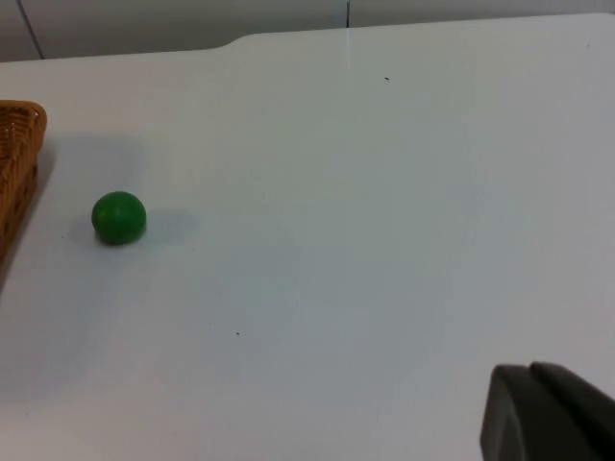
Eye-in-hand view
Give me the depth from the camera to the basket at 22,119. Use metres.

Roughly 0.532 m from the viewpoint.

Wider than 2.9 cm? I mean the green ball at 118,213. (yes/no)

Yes

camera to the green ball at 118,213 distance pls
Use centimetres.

Estimated at 49.4 cm.

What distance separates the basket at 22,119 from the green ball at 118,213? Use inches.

The distance is about 5.3 in.

